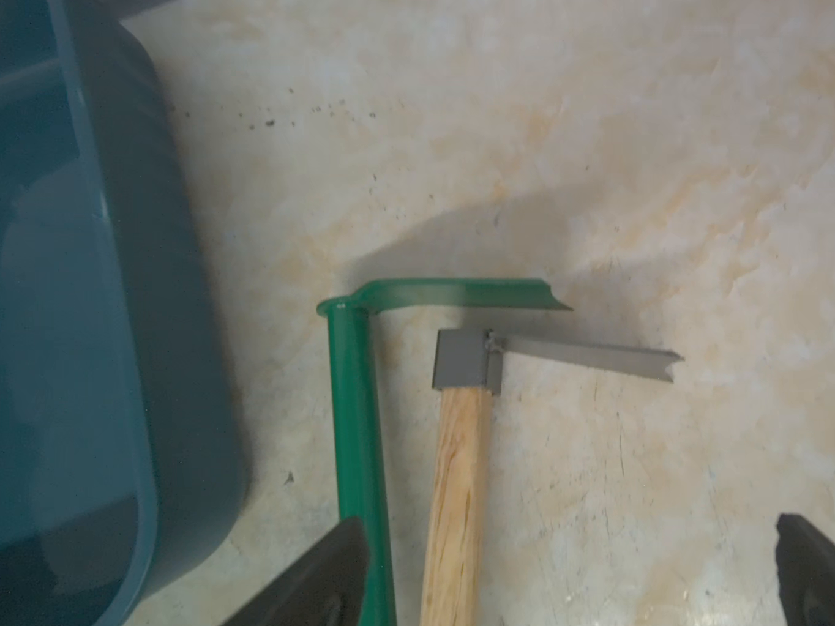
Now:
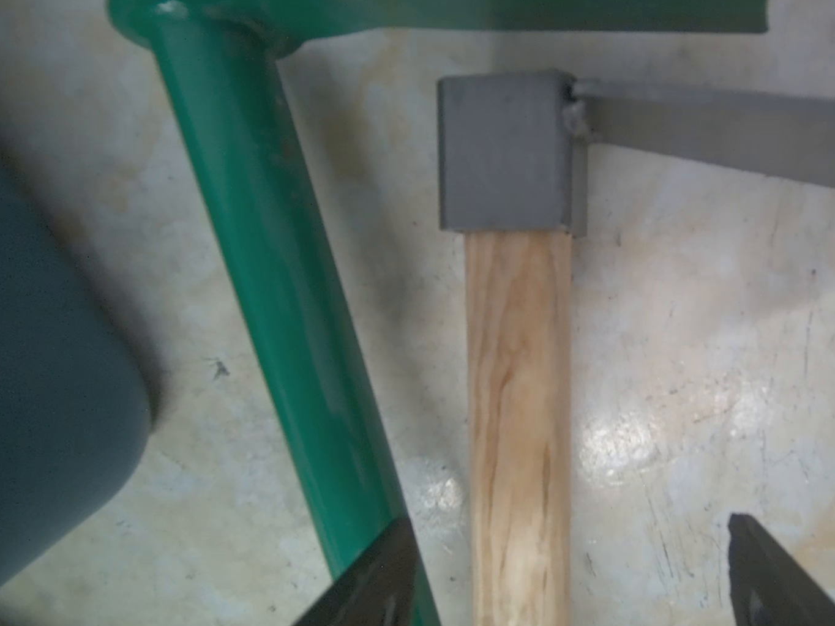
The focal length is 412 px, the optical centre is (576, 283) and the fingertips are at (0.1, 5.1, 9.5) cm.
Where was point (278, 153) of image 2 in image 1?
[366, 358]
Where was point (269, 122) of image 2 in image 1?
[365, 345]
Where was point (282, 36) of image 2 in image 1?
[375, 309]
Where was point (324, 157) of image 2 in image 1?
[379, 358]
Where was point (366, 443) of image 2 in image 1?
[378, 516]
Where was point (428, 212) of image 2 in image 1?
[426, 385]
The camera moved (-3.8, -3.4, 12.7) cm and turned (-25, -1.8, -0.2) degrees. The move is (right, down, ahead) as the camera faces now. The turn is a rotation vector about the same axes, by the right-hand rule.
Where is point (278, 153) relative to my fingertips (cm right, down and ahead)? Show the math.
Match in image 1: (366, 358)
Lens distortion: small
Without the rotation = (366, 358) rotated by (25, 1.8, 0.2) degrees = (379, 175)
Parallax in x = 379 − 278 = 101 px
Pixels from centre = 379 − 576 = -197 px
Depth = (focal length × move right − pixels from centre × move ahead) / parallax = (412 × (-3.8) − (-197) × 12.7) / 101 = (-1565.6 − (-2501.9)) / 101 = 936.3 / 101 = 9.3 cm
Right of the camera ≈ -6.8 cm
Down from the camera ≈ -2.7 cm
Offset = (right, down, depth) − fingertips = (-6.8, -2.7, 9.3) − (0.1, 5.1, 9.5) = (-6.9, -7.8, -0.2) cm
Would closing now pinch that exact spot? no
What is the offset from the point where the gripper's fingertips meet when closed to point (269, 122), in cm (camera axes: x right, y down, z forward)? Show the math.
Match in image 1: (365, 345)
Lens distortion: small
Without the rotation = (365, 345) rotated by (25, 1.8, 0.2) degrees = (375, 161)
Parallax in x = 375 − 269 = 106 px
Pixels from centre = 375 − 576 = -201 px
Depth = (focal length × move right − pixels from centre × move ahead) / parallax = (412 × (-3.8) − (-201) × 12.7) / 106 = (-1565.6 − (-2552.7)) / 106 = 987.1 / 106 = 9.3 cm
Right of the camera ≈ -6.9 cm
Down from the camera ≈ -3.4 cm
Offset = (right, down, depth) − fingertips = (-6.9, -3.4, 9.3) − (0.1, 5.1, 9.5) = (-7.0, -8.5, -0.2) cm
Would closing now pinch that exact spot? no
